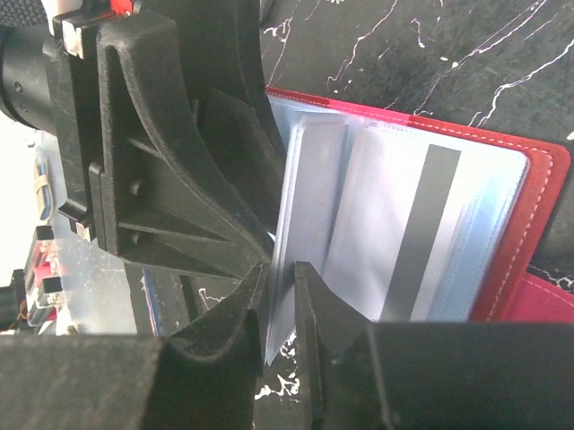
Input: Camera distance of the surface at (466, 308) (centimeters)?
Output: About 13.5 cm.
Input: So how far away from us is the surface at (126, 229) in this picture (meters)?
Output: Approximately 0.158 m.
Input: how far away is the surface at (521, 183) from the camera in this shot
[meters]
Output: That's 0.122 m.
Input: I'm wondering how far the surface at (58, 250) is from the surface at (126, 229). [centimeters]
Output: ~69.1 cm
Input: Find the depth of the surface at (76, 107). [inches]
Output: Close to 4.9 in.
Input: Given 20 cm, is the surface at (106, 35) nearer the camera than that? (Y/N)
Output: Y
